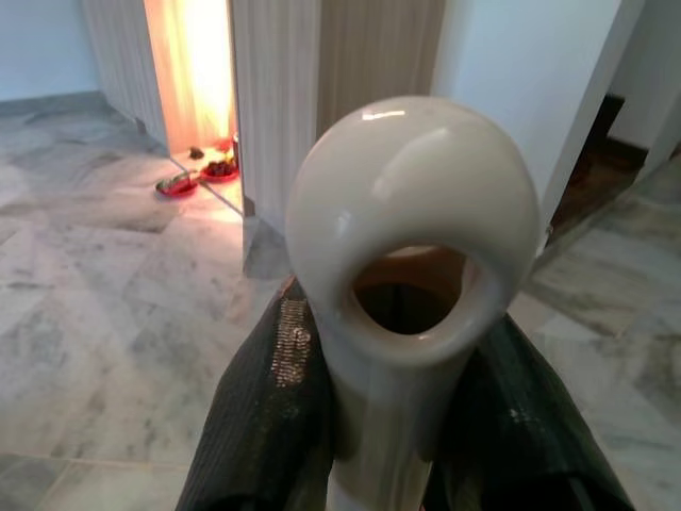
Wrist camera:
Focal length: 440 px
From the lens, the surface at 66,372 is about 964 mm away.
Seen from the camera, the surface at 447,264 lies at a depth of 61 mm.
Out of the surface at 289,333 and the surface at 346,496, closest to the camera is the surface at 289,333.
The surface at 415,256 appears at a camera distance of 62 mm.
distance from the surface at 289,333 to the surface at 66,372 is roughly 1119 mm
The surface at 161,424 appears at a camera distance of 888 mm.
